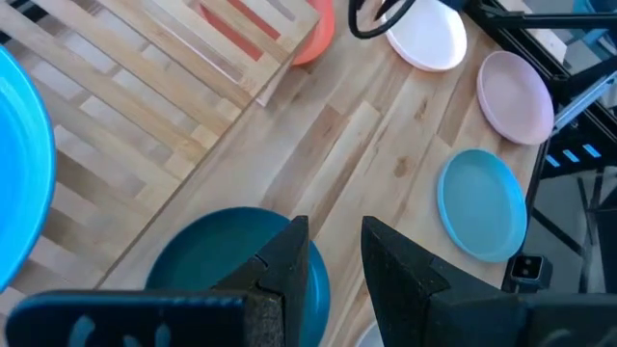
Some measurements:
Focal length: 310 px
Do you think the spot at <215, 269> or the spot at <90, 181> is closer to the camera?
The spot at <90, 181>
How far would I have to move to get from the spot at <244, 65> to the dark teal plate near <222, 260> in a straight line? [cm]
Around 21.8 cm
depth from camera for the spot at <264, 16>
[cm]
Around 25.9 cm
